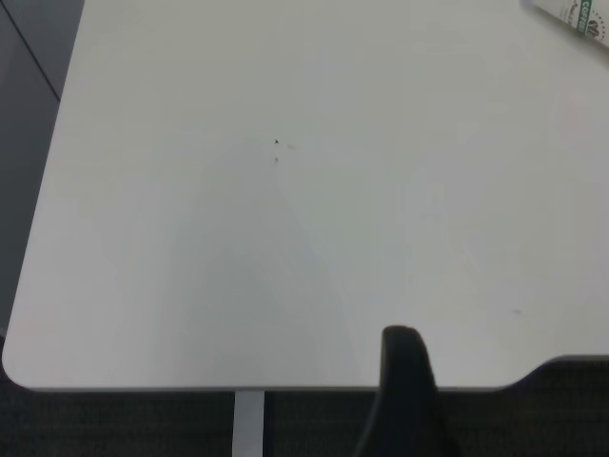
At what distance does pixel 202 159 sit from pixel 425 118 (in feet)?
0.72

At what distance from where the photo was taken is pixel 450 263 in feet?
1.66

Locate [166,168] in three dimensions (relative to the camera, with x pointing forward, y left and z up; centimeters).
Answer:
(54.8, 13.6, 6.3)

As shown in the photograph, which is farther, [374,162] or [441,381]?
[374,162]

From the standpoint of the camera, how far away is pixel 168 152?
556 mm

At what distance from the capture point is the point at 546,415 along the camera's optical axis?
1.17 metres

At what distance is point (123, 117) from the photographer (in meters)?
0.57

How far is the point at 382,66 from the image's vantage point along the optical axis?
1.963 ft

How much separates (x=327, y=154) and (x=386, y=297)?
15.1 centimetres

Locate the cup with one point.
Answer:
(577, 14)

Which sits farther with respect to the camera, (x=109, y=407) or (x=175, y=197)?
(x=109, y=407)

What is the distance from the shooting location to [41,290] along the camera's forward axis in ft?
1.63

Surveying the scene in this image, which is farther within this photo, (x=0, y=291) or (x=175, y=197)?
(x=0, y=291)

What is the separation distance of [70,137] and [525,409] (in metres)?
1.00

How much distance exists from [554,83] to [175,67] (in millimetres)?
382

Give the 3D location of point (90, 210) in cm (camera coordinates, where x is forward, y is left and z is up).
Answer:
(53.0, 19.9, 2.2)

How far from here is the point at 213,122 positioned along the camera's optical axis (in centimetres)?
57.1

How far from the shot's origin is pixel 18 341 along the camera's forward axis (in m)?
0.48
